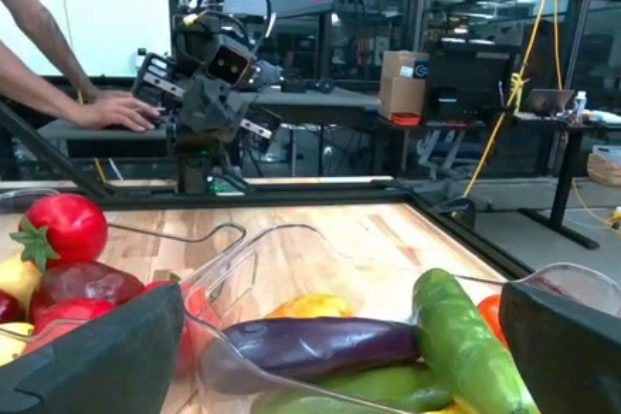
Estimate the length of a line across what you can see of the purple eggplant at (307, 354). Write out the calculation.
Actual size ~ 3.6 cm
Endpoints: (301, 320), (313, 380)
Size in pixels = sqrt((313 - 301)**2 + (380 - 320)**2) = 61 px
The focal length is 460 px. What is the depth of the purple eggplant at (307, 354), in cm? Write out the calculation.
Distance = focal length * actual size / size in pixels = 460 * 3.6 / 61 = 27.1 cm
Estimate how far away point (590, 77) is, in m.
3.963
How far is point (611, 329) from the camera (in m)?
0.078
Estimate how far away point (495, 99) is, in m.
2.435
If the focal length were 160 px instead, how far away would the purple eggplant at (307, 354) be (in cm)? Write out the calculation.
Distance = focal length * actual size / size in pixels = 160 * 3.6 / 61 = 9.4 cm
